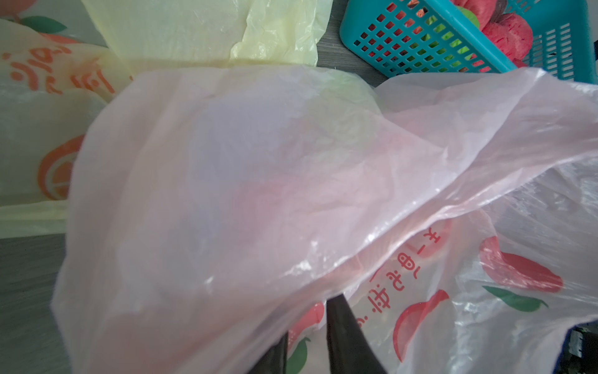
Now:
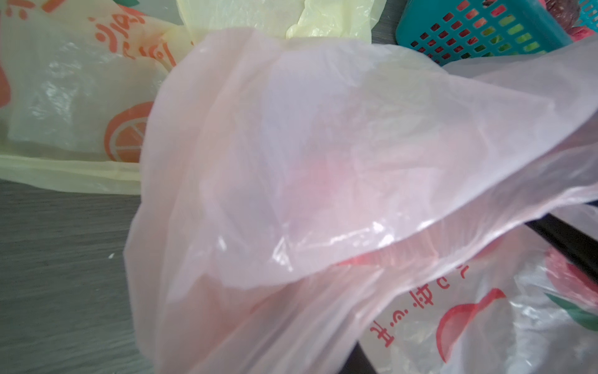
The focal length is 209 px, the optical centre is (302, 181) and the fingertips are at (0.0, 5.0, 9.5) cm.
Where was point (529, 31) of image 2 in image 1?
[457, 37]
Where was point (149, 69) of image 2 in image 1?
[82, 100]
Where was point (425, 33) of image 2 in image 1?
[365, 33]
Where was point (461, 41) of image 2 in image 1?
[398, 41]
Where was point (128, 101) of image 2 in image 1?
[61, 136]
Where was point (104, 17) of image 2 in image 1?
[20, 53]
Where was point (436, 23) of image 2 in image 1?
[373, 24]
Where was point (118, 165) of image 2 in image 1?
[55, 204]
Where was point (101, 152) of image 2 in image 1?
[35, 192]
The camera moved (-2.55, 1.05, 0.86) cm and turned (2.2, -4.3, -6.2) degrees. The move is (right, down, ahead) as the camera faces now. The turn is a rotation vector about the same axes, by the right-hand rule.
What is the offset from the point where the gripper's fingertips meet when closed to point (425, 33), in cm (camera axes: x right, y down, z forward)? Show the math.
Match in image 1: (365, 33)
Lens distortion: small
Without the rotation = (365, 33) rotated by (-2.2, 4.3, 6.2) degrees = (396, 49)
Shift in x = 396 - 425 = -29 px
Pixels from centre = 396 - 302 = 94 px
Depth = (focal length × move right - pixels from centre × move ahead) / shift = (209 × (-2.55) - 94 × 0.86) / (-29) = (-532.95 - 80.84) / (-29) = -613.79 / (-29) = 21.2 cm
Right of the camera ≈ 12.5 cm
Down from the camera ≈ -14.0 cm
Offset = (right, down, depth) - fingertips = (12.5, -14.0, 21.2) - (0.0, 5.0, 9.5) = (12.5, -19.0, 11.7) cm
Between the fingers? no
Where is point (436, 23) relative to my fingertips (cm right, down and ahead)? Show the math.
Match in image 1: (373, 24)
Lens distortion: small
Without the rotation = (373, 24) rotated by (-2.2, 4.3, 6.2) degrees = (405, 41)
Shift in x = 405 - 436 = -31 px
Pixels from centre = 405 - 302 = 103 px
Depth = (focal length × move right - pixels from centre × move ahead) / shift = (209 × (-2.55) - 103 × 0.86) / (-31) = (-532.95 - 88.58) / (-31) = -621.53 / (-31) = 20.0 cm
Right of the camera ≈ 12.8 cm
Down from the camera ≈ -14.1 cm
Offset = (right, down, depth) - fingertips = (12.8, -14.1, 20.0) - (0.0, 5.0, 9.5) = (12.8, -19.1, 10.5) cm
Between the fingers? no
